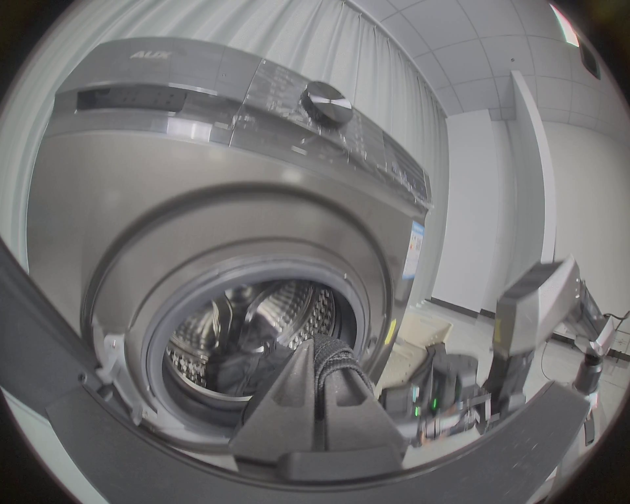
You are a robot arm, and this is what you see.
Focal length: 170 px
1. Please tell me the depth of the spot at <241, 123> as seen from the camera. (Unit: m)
0.115 m
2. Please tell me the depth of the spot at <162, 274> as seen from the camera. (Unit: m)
0.116 m
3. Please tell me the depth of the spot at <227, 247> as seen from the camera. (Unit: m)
0.145 m
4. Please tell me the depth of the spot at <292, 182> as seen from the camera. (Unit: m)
0.153 m
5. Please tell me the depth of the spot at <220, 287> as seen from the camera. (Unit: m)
0.140 m
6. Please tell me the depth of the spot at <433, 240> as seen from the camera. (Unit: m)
1.778 m
